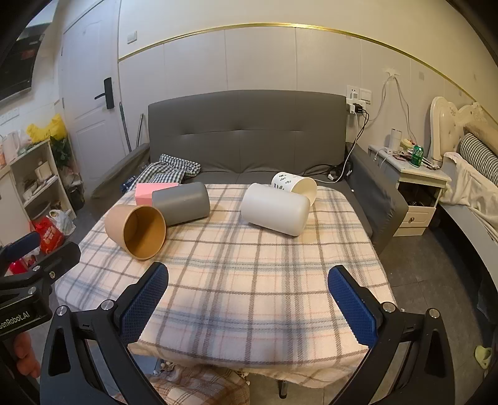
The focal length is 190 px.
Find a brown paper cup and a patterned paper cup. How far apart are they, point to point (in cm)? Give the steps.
Brown paper cup: pixel (135, 231), depth: about 32.6 cm
Patterned paper cup: pixel (294, 186), depth: about 34.4 cm
Offset across the image: about 31.5 cm
Depth offset = 34.4 - 32.6 = 1.8 cm
Straight-line distance = sqrt(offset across the image^2 + depth offset^2) = sqrt(31.5^2 + 1.8^2) = 31.6 cm
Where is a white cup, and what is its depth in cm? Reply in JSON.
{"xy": [275, 209], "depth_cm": 29.8}
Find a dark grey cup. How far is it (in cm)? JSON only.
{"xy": [182, 202], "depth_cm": 32.5}
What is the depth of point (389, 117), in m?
0.874
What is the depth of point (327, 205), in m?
0.396
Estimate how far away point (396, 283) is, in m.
0.699
